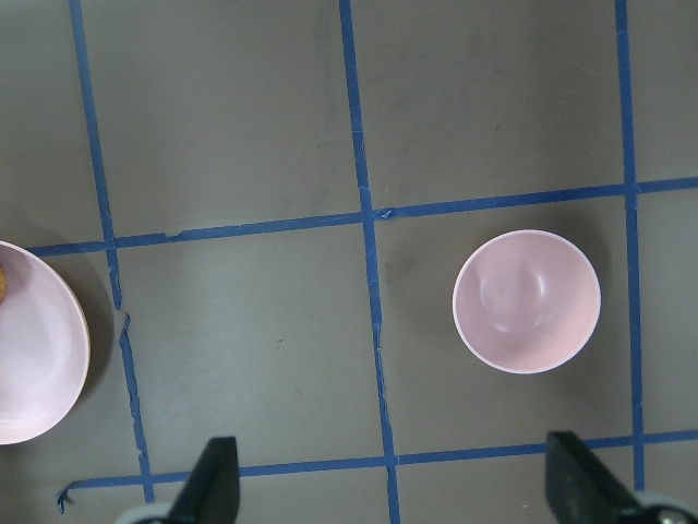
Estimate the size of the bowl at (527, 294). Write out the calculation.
Real size ≈ 11.9 cm
Edges: (453, 301), (600, 301)
Size in the image = 600 - 453 = 147 px
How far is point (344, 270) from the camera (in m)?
0.471
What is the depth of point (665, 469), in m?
0.485
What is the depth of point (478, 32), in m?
0.440
